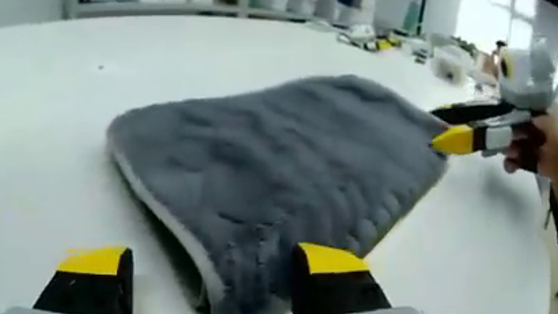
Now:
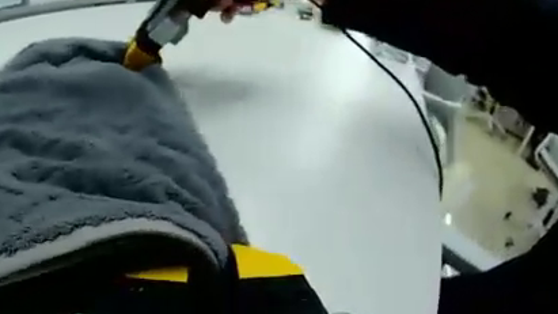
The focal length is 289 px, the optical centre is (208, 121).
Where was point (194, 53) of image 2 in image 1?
hidden
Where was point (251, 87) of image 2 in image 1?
hidden
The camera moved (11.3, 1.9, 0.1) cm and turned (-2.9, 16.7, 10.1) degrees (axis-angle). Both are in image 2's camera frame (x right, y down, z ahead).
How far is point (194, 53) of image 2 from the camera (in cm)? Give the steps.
Match in image 1: hidden, so can't triangulate
Depth ~ 47.5 cm
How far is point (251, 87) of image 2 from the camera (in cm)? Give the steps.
Match in image 1: hidden, so can't triangulate
Depth ~ 34.9 cm
